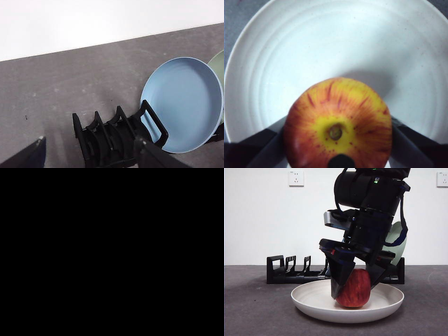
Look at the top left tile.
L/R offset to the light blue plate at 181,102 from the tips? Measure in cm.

right: 19.9 cm

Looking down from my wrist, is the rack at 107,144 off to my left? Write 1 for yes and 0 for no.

0

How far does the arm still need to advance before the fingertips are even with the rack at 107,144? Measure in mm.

257 mm

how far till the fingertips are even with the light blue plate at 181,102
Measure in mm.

326 mm

